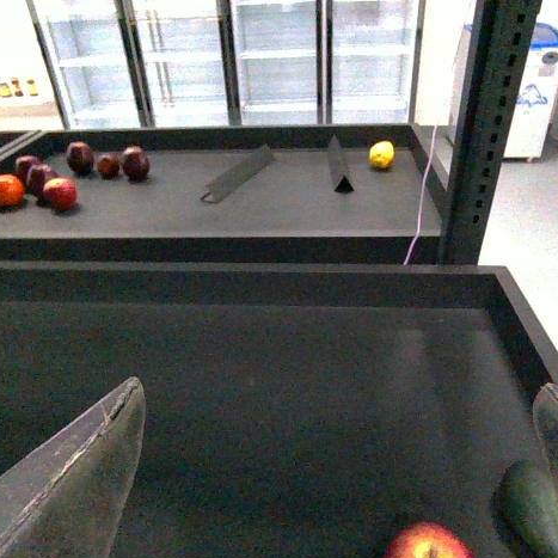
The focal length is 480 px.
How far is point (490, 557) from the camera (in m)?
0.438
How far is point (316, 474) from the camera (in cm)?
53.1
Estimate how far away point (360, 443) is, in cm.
56.4
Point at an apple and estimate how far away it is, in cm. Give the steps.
Location: (429, 552)
Opposite edges: (388, 547), (466, 547)
Size in pixels = 466 - 388 = 78 px
Real size ≈ 6.9 cm
Depth = focal length * real size / size in pixels = 480 * 6.9 / 78 = 42.5 cm
